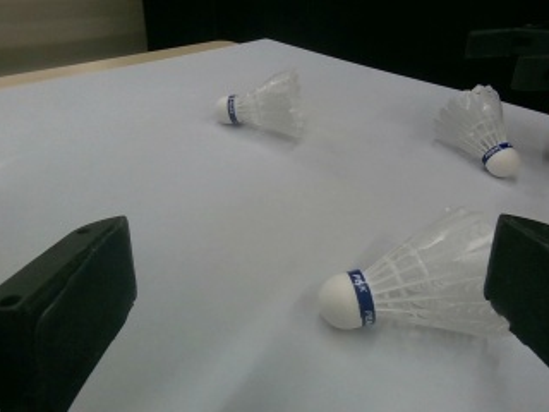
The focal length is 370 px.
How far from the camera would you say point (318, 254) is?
220 mm

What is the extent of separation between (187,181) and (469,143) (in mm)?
249

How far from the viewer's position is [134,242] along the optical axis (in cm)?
21.1

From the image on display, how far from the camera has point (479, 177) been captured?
1.044ft

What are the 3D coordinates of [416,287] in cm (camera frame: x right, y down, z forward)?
(6.1, 3.5, 16.2)

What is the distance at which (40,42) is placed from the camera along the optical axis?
1276 millimetres

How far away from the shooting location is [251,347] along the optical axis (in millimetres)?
165

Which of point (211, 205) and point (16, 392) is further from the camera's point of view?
point (211, 205)

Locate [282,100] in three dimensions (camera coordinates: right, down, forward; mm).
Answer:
(6, -89, 312)

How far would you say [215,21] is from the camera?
1.228 meters

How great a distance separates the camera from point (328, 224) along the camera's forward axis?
245 mm

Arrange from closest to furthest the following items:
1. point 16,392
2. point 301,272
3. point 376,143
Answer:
1. point 16,392
2. point 301,272
3. point 376,143

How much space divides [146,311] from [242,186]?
12.2 centimetres

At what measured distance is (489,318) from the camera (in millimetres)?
154

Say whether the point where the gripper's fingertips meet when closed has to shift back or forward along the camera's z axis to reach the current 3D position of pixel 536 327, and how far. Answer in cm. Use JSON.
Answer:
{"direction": "back", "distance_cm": 3.6}

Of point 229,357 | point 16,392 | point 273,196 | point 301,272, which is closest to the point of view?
point 16,392

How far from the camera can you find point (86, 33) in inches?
53.33

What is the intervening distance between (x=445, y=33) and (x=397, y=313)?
31.53 inches

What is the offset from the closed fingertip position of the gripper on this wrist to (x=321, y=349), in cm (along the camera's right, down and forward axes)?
(1.3, 5.8, 5.5)

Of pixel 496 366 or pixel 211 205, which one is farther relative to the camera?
pixel 211 205

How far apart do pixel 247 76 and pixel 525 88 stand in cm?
31.5

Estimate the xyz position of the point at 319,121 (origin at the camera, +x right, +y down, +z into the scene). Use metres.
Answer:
(0.047, -0.088, 0.386)

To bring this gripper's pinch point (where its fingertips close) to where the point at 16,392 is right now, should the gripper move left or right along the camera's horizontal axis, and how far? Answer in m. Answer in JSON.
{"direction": "left", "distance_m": 0.046}

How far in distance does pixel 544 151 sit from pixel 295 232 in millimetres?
306

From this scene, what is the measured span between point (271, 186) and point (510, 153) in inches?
7.98

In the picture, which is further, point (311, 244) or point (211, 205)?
point (211, 205)

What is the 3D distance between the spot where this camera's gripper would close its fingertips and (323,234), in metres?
0.125
